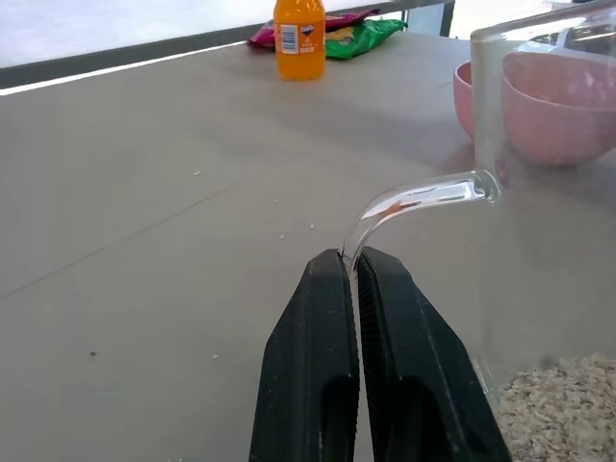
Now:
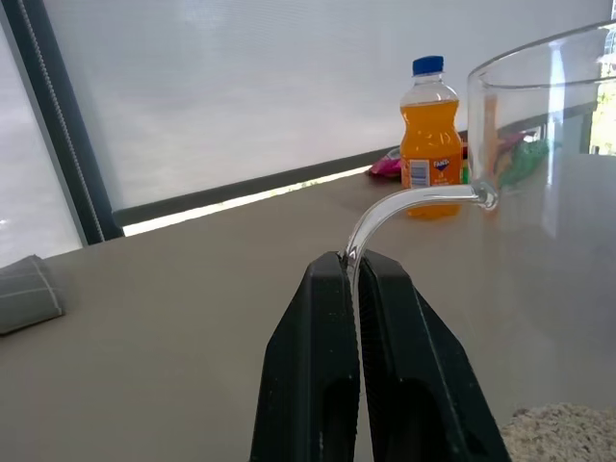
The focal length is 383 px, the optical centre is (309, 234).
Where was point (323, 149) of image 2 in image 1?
[202, 17]
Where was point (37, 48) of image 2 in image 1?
out of view
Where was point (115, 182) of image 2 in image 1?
out of view
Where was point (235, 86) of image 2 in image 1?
out of view
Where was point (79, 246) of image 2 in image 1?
out of view
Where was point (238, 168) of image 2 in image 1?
[111, 33]
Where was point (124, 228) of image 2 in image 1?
out of view
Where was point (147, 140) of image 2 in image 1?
out of view
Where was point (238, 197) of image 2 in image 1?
[115, 66]
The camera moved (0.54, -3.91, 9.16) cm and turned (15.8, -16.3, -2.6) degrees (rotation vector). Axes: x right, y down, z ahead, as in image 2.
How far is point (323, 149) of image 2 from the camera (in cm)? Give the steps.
Same point in image 1: (202, 17)
Lens distortion: small
Without the rotation = (202, 17) rotated by (-15.8, 16.3, 2.6) degrees = (326, 144)
Parallax in y = 144 - 149 = -5 px, too small to triangulate
Depth: about 76.7 cm
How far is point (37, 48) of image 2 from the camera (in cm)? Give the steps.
Same point in image 1: out of view, so can't triangulate
Depth: about 52.6 cm
